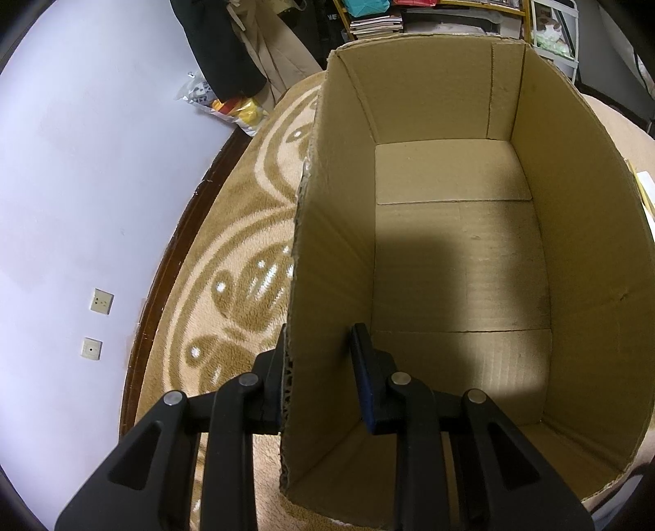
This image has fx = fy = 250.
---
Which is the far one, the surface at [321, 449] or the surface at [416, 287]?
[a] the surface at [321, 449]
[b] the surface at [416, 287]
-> [b] the surface at [416, 287]
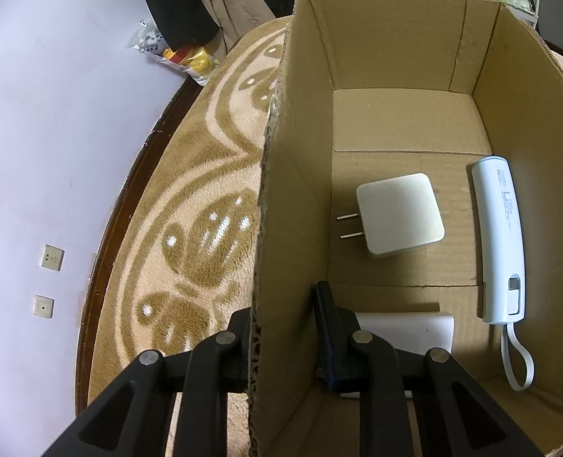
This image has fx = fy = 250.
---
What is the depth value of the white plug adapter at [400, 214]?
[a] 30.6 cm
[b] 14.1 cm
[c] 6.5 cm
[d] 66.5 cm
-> [b] 14.1 cm
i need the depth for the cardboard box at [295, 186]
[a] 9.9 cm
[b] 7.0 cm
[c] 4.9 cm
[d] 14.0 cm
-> [a] 9.9 cm
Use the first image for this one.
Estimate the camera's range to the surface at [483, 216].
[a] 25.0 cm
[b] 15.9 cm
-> [b] 15.9 cm
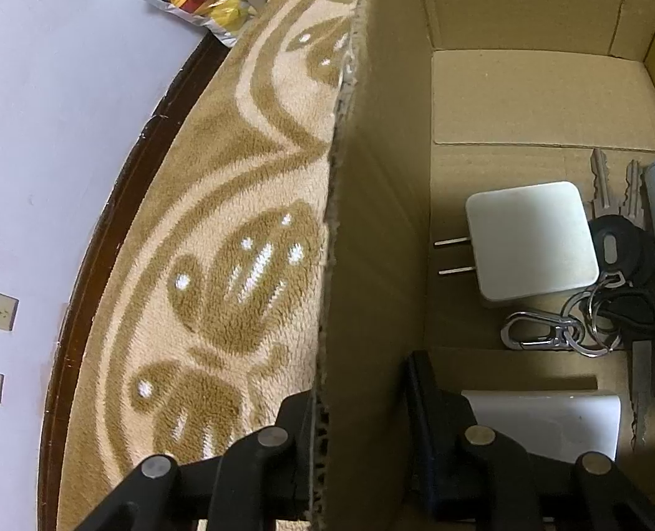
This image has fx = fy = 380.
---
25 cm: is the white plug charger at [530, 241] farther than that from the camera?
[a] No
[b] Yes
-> [a] No
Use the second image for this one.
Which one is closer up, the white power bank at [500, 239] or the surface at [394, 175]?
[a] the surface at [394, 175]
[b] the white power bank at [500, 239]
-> [b] the white power bank at [500, 239]
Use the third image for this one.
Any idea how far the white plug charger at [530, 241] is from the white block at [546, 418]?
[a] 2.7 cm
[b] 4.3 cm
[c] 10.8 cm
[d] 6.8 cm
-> [d] 6.8 cm
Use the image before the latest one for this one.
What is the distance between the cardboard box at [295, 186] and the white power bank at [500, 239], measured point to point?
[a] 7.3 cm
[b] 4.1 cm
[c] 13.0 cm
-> [c] 13.0 cm
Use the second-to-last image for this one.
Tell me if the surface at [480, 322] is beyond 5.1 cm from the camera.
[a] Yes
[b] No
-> [a] Yes
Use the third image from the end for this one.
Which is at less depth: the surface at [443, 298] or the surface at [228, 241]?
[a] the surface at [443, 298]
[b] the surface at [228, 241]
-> [a] the surface at [443, 298]
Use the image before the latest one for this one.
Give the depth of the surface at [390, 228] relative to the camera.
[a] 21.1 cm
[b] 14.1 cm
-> [b] 14.1 cm
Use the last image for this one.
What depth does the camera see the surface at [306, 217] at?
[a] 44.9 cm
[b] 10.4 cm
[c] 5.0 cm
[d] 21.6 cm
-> [d] 21.6 cm
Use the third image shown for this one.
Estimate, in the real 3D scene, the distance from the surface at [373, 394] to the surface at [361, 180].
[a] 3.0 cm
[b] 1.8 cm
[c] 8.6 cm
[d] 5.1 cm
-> [d] 5.1 cm
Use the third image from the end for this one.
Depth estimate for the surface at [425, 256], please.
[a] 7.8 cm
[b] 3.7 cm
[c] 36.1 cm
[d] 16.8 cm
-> [d] 16.8 cm
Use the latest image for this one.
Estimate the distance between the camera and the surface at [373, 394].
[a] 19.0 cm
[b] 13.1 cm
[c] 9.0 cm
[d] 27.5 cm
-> [c] 9.0 cm
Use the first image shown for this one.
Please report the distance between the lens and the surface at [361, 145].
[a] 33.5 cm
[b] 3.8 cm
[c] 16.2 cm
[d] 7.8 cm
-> [c] 16.2 cm
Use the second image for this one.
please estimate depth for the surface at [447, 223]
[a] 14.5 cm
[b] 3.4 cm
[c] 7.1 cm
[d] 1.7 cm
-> [a] 14.5 cm
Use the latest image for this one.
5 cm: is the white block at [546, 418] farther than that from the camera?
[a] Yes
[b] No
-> [a] Yes
